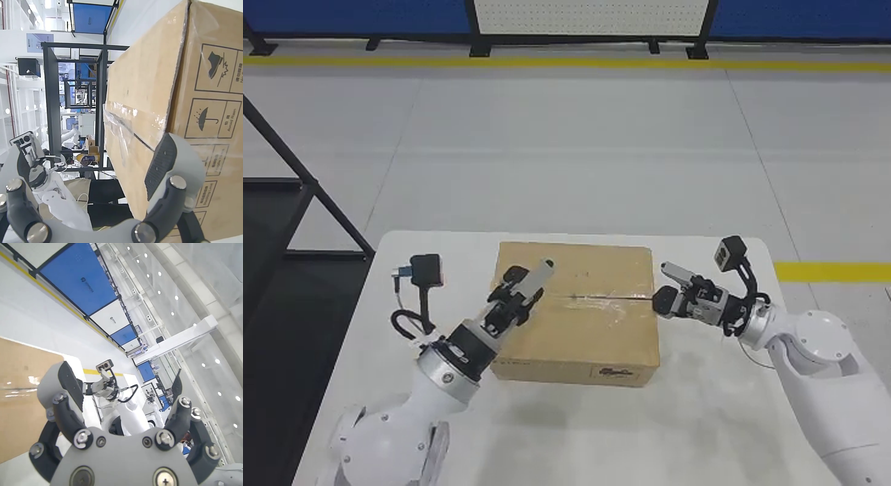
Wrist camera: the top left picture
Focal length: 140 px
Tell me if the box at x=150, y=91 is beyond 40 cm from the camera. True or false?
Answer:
false
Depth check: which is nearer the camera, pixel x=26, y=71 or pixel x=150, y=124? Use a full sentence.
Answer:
Between pixel x=26, y=71 and pixel x=150, y=124, the lens is nearest to pixel x=150, y=124.
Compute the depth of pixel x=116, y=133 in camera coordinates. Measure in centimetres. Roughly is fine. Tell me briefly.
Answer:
Looking through the camera, pixel x=116, y=133 is about 28 cm away.
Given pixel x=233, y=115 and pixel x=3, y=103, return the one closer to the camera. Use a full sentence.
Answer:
Weighing pixel x=233, y=115 against pixel x=3, y=103 for camera distance, the nearer is pixel x=233, y=115.
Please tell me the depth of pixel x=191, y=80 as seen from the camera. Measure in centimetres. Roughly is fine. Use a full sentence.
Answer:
As far as I can tell, pixel x=191, y=80 is 12 cm from the camera.
